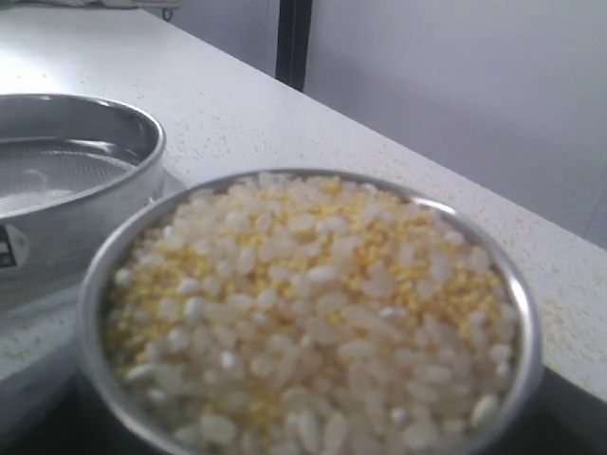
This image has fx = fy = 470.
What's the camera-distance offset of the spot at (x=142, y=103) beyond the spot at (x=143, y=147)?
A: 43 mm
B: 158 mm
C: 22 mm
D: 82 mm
B

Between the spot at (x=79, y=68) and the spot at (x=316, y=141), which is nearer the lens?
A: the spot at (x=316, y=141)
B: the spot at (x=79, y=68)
A

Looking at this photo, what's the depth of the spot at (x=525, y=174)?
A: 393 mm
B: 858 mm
B

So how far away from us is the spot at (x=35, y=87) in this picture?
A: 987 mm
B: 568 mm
B

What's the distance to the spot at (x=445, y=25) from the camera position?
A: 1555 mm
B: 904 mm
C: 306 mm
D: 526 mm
B

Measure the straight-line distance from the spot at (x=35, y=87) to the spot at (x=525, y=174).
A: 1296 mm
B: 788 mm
B

